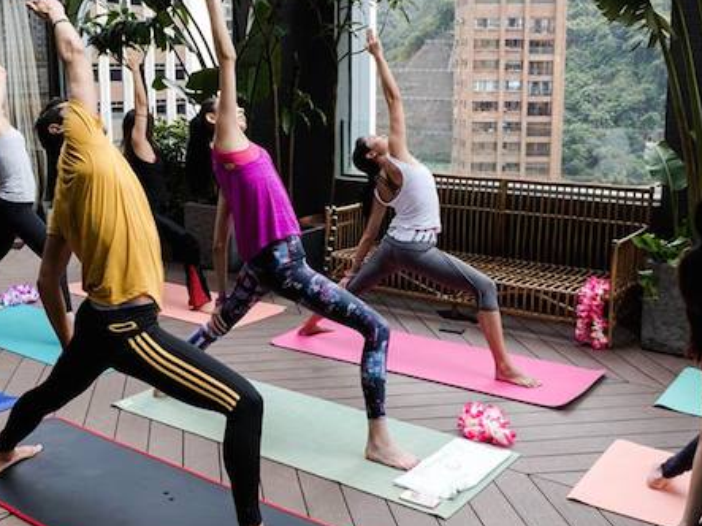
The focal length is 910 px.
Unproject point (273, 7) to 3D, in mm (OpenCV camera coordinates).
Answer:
(-537, -1771, 6216)

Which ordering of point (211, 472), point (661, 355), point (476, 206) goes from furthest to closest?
1. point (476, 206)
2. point (661, 355)
3. point (211, 472)

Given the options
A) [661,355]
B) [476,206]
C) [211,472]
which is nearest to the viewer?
[211,472]

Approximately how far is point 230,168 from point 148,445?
124cm

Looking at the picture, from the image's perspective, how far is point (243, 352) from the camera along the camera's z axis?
5.15m

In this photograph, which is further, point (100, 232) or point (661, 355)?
point (661, 355)

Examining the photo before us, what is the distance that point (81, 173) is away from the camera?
2.77 meters

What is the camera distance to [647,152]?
511cm

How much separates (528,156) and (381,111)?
1.33 meters

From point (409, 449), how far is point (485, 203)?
9.16 feet

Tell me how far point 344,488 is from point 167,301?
3.10 metres

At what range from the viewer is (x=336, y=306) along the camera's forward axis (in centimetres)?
361

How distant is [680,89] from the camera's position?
5.38 metres

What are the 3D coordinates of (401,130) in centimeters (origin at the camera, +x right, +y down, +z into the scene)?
(24, -64, 438)

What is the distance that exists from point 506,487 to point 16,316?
362 cm

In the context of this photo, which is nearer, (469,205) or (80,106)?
(80,106)

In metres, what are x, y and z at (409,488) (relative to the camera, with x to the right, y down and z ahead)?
(0.22, 0.85, 3.43)

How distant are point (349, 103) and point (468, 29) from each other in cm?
114

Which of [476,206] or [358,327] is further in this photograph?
[476,206]

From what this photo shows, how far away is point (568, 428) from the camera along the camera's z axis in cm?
407

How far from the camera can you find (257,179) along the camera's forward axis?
11.7ft

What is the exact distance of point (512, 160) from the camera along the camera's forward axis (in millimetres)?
6400

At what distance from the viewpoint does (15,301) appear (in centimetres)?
610
